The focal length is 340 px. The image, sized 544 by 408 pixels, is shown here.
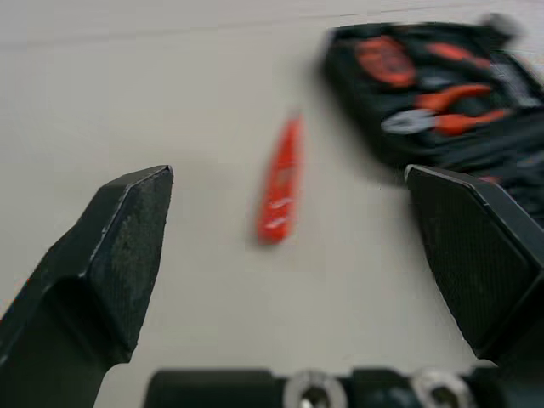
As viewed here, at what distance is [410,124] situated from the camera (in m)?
0.25

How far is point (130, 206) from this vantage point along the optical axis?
67mm

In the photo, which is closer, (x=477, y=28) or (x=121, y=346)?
(x=121, y=346)

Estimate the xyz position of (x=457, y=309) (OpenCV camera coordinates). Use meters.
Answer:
(0.041, 0.024, 0.073)

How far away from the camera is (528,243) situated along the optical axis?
58 millimetres

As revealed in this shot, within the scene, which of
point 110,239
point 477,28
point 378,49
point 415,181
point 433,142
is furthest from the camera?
point 477,28

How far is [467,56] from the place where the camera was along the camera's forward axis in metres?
0.30

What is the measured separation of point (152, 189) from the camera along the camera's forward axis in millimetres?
81

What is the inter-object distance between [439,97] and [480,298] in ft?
0.80

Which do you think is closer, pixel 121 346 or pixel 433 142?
pixel 121 346

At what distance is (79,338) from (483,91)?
0.33 meters

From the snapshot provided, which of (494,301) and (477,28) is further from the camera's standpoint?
(477,28)

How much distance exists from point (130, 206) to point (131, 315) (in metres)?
0.02

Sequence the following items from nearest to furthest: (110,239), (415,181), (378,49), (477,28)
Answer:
1. (110,239)
2. (415,181)
3. (378,49)
4. (477,28)

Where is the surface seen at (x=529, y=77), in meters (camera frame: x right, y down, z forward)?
(0.237, -0.114, 0.304)

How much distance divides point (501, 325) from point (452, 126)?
0.746 ft

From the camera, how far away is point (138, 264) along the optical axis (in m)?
0.07

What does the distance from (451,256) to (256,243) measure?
0.447 feet

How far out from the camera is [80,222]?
6.2 centimetres

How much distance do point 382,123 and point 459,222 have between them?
198 millimetres

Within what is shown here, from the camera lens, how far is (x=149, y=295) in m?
0.08

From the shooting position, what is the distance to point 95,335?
2.41 inches

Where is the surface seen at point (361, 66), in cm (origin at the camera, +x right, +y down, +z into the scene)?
(7.5, -11.4, 28.0)
